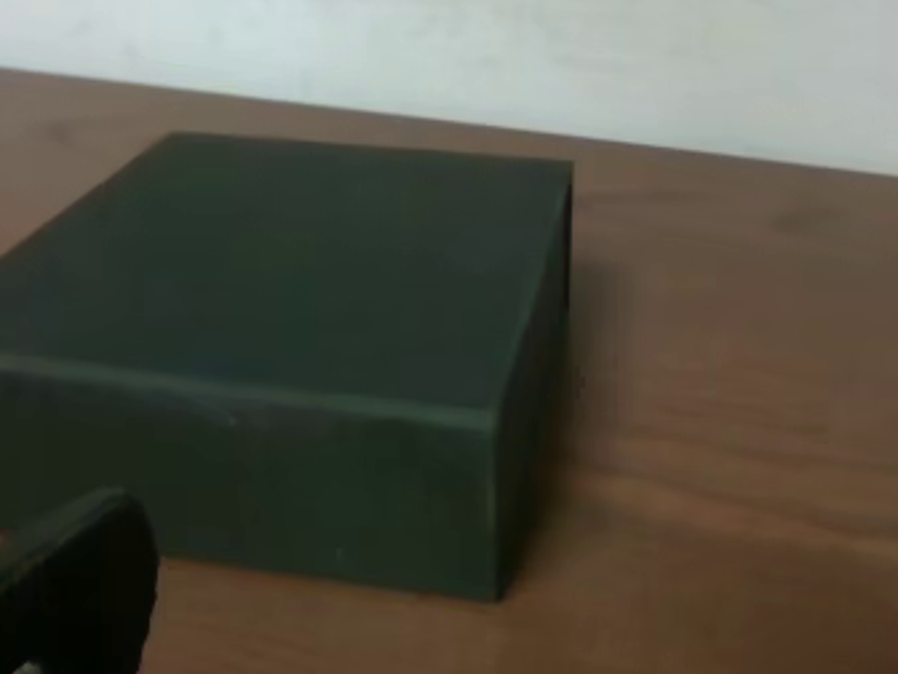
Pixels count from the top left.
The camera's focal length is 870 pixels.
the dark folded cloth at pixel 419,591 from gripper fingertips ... no dark folded cloth in this image
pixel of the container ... 265,346
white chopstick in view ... N
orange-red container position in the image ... no orange-red container visible
